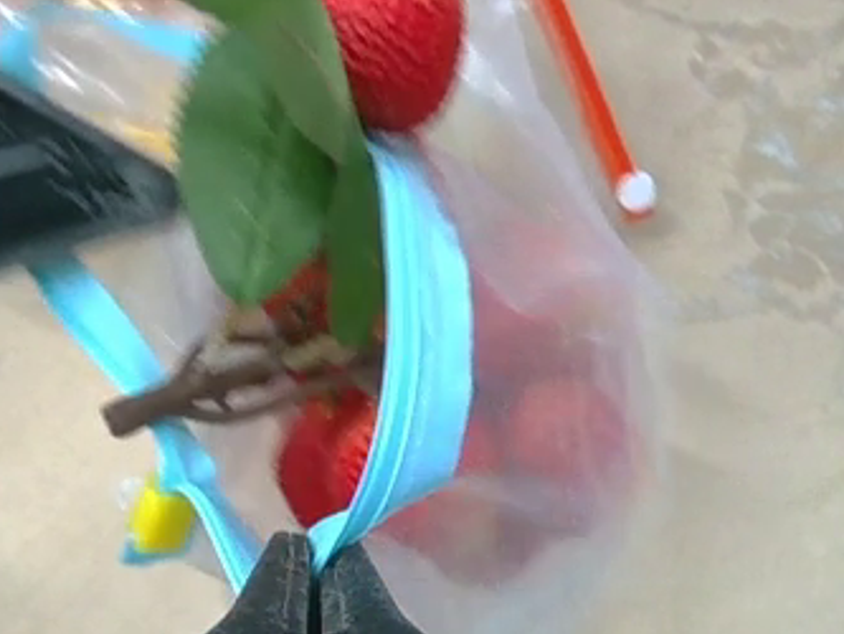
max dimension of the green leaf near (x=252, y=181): 40 mm
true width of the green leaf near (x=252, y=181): 28 mm
